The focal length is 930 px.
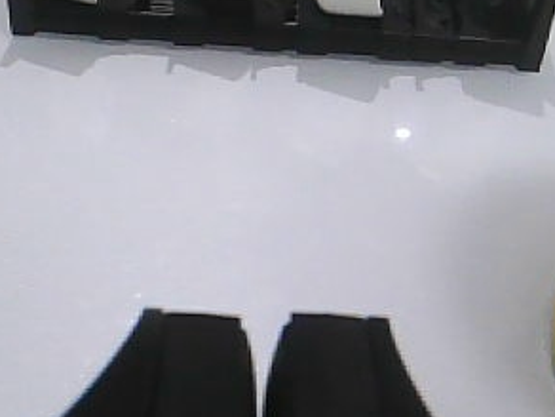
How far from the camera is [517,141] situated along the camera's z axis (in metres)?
0.639

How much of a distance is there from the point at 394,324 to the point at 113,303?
0.505 feet

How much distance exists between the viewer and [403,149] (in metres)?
0.626

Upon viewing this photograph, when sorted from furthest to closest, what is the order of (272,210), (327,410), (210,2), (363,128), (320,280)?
(210,2) > (363,128) > (272,210) > (320,280) > (327,410)

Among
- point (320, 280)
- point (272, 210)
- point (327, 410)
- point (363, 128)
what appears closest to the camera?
point (327, 410)

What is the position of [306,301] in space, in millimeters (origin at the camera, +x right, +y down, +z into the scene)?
(16, 52, 521)

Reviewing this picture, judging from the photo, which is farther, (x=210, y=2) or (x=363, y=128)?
(x=210, y=2)

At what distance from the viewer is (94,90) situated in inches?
26.04

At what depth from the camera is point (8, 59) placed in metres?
0.684

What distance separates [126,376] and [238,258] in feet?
1.456

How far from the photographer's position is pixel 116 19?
27.59 inches

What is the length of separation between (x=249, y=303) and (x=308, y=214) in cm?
8.2

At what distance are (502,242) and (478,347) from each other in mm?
86

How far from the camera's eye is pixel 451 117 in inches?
25.83

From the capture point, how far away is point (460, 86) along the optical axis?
68.7cm

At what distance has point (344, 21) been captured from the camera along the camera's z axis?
698mm

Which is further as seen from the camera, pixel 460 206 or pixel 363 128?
pixel 363 128

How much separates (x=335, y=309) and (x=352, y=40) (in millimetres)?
257

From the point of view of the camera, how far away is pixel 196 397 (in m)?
0.097

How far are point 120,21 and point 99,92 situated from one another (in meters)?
0.073

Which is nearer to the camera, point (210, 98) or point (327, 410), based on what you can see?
point (327, 410)

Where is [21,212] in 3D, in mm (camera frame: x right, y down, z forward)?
(-155, 2, 563)

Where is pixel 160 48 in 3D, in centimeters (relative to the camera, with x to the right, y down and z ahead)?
(-8.9, -12.2, 70.5)
